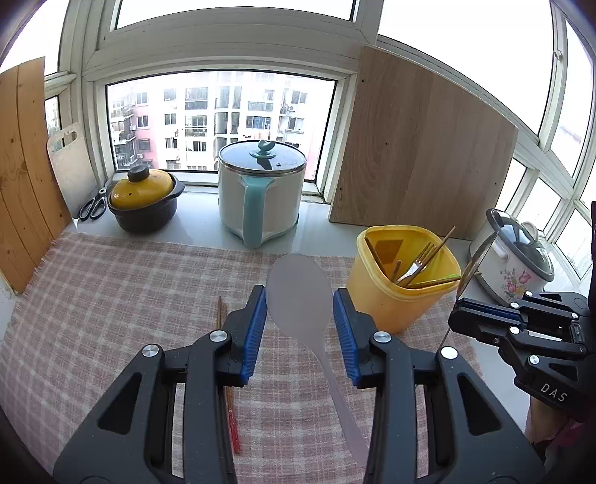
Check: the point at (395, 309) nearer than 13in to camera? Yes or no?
yes
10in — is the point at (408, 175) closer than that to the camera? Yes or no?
no
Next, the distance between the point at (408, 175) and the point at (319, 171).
roughly 9.1in
